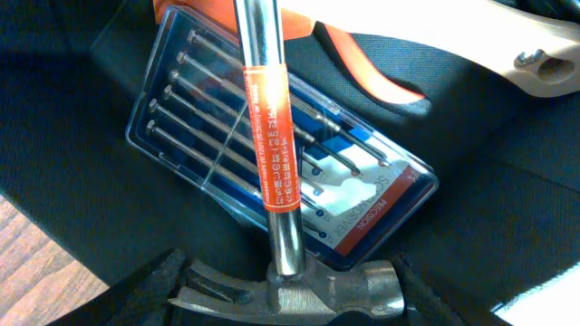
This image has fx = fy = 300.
camera range to the screwdriver near (194,37) (inches): 4.7
depth of the red label near (266,77) (inches): 2.7
the screwdriver near (194,37) distance from the red label near (266,77) (inches): 2.7
physical length of the red label near (266,77) (inches): 1.4
